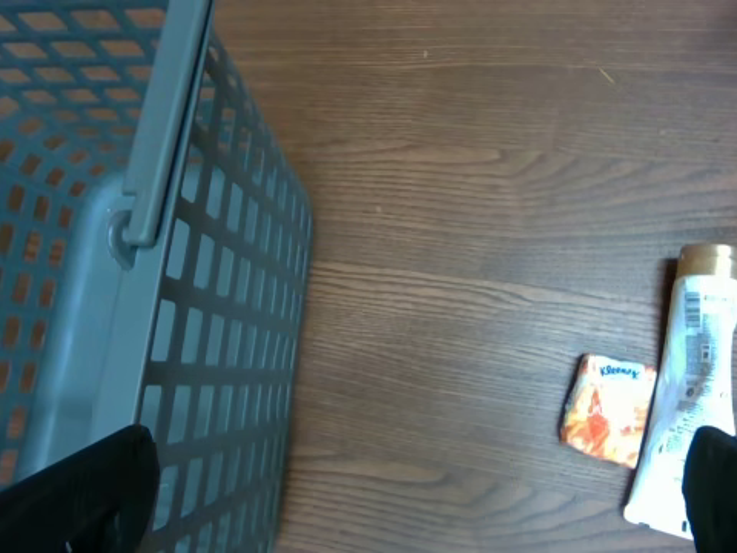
- how far left or right do the fingers have to go to be in line with the grey basket at column 137, row 352
(in millimeters)
= left 100
- How much does the wrist need to advance for the fingertips to be even with the gold cap at column 716, row 260 in millimeters?
= 257
- How far must the jaws travel forward to reach the level of the grey basket at column 137, row 352 in millimeters?
= 79
- How far must the arm move sideways so the gripper is aligned with the gold cap at column 716, row 260 in millimeters?
= right 218
